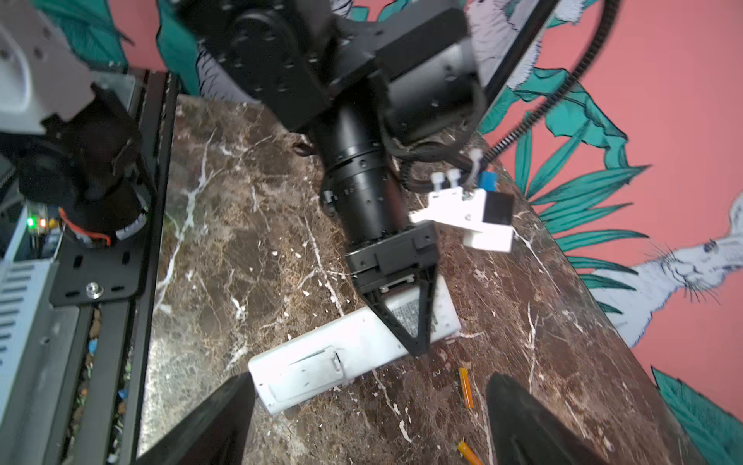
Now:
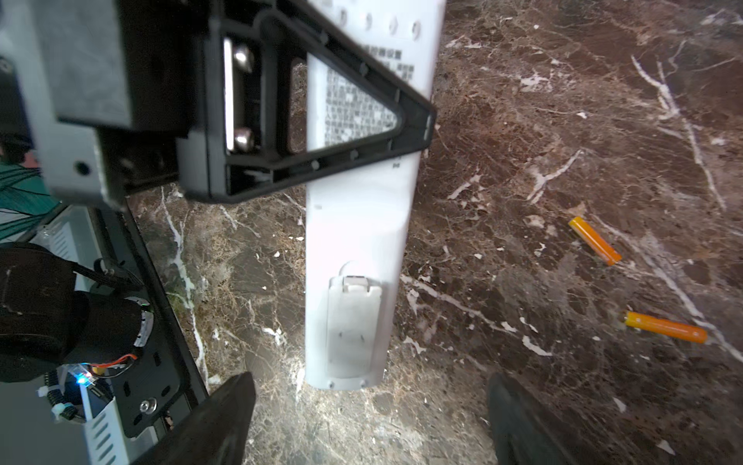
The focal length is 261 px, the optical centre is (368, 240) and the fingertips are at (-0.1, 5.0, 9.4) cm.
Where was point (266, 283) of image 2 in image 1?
[254, 267]
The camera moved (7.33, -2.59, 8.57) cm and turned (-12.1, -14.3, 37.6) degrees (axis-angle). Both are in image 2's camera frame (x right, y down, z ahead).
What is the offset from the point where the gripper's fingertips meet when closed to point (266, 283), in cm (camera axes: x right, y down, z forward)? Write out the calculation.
Same point in image 1: (254, 267)
Lens distortion: small
Without the rotation = (254, 267) rotated by (12.1, 14.3, -37.6) degrees = (342, 254)
Parallax in x = 342 - 266 = 76 px
Pixels from centre = 342 - 368 = -26 px
Depth = (focal length × move right - pixels from centre × move ahead) / parallax = (261 × 7.33 - (-26) × 8.57) / 76 = (1913.13 - (-222.82)) / 76 = 2135.95 / 76 = 28.1 cm
Right of the camera ≈ -10.9 cm
Down from the camera ≈ 4.3 cm
From the fingertips = (right, down, depth) - fingertips = (-10.9, 4.3, 28.1) - (-0.1, 5.0, 9.4) = (-10.8, -0.7, 18.7) cm
Between the fingers? no
